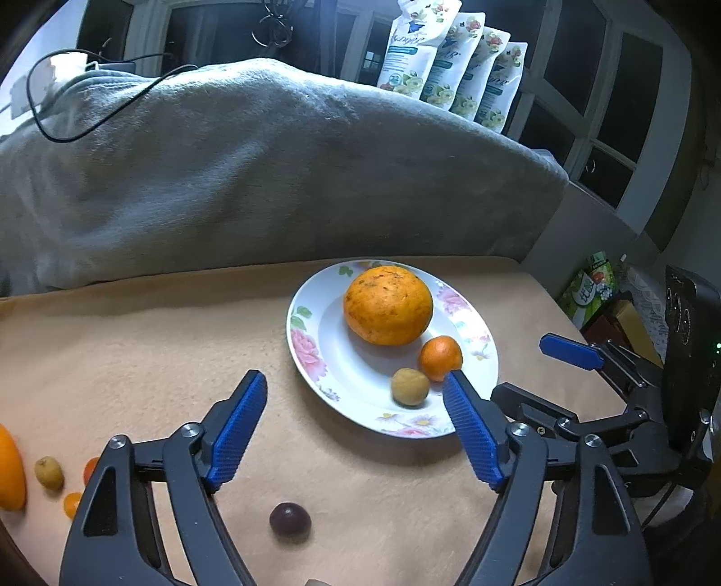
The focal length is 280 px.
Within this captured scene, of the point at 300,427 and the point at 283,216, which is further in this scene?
the point at 283,216

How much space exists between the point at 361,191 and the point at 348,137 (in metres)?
0.05

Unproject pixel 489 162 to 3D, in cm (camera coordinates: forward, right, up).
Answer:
(25.9, 15.1, 15.5)

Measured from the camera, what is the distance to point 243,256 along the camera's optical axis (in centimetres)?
22.9

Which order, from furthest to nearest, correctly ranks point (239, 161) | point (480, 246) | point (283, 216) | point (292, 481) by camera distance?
point (480, 246) > point (283, 216) > point (239, 161) > point (292, 481)

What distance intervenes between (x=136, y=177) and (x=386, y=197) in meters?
0.22

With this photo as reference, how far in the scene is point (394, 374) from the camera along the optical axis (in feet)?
0.66

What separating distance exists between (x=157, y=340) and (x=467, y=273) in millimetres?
349

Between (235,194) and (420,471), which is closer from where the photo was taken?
(420,471)

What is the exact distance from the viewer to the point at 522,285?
36.4cm

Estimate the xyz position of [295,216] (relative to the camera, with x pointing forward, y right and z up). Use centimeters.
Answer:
(22.3, -5.1, 7.0)

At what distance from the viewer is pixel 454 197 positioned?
0.28 meters

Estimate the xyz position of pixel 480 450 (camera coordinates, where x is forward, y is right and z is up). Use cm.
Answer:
(7.0, 3.9, -4.7)

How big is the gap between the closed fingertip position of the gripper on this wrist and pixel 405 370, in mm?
77

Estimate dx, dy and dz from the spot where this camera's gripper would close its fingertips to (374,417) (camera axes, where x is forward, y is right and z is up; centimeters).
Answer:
(3.3, 1.2, -3.9)

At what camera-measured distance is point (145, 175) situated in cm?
14.9

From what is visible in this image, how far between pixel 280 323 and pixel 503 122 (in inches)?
20.19

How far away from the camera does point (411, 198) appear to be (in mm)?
262

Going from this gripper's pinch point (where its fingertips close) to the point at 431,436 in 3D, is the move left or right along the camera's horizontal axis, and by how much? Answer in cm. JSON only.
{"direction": "right", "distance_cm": 4.8}

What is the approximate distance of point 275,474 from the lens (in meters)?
0.14

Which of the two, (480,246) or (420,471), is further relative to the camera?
(480,246)

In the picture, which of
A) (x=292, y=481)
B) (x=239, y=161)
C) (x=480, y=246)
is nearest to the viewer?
(x=292, y=481)

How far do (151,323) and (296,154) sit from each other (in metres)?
0.18

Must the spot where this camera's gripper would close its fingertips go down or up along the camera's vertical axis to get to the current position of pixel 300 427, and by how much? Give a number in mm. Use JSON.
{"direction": "down", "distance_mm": 52}

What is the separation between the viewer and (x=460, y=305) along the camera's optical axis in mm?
260

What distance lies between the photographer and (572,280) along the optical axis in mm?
614

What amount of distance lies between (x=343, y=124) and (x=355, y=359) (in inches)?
7.36
